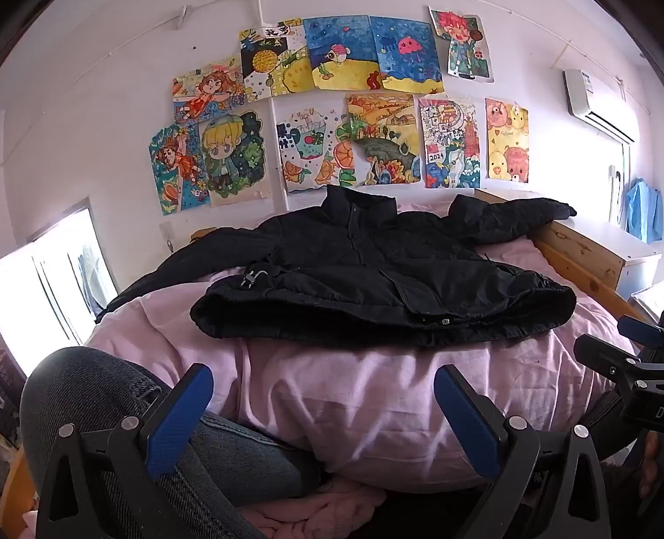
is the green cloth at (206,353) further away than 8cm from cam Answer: I don't see any green cloth in this image.
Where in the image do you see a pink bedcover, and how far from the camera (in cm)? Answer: (371,400), 20cm
